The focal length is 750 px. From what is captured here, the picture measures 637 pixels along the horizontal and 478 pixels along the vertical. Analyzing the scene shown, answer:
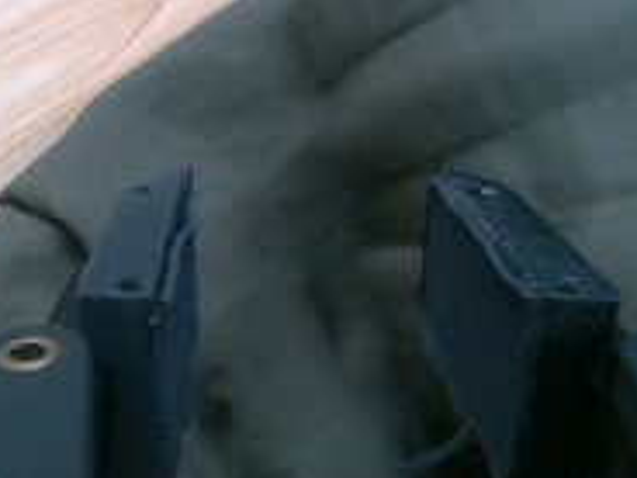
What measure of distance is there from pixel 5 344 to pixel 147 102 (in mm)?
128

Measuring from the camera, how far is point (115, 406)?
74 millimetres

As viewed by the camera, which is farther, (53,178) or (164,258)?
(53,178)

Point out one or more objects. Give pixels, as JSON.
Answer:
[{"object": "cloth", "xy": [552, 122]}]

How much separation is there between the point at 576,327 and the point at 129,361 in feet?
0.143

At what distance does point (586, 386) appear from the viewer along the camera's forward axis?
78mm

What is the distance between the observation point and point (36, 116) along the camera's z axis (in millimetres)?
196

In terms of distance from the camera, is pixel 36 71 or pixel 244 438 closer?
pixel 244 438

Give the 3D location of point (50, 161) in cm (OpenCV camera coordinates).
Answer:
(-6.7, -1.9, 18.0)

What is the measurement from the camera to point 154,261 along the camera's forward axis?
78 millimetres

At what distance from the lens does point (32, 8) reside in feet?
0.704

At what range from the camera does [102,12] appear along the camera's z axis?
221 mm

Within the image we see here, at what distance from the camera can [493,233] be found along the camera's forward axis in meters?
0.088

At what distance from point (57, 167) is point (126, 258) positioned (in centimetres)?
10.9

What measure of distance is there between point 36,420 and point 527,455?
0.049 meters

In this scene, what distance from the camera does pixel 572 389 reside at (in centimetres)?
7.8

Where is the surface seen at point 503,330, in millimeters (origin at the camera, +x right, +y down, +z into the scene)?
(19, 9, 82)
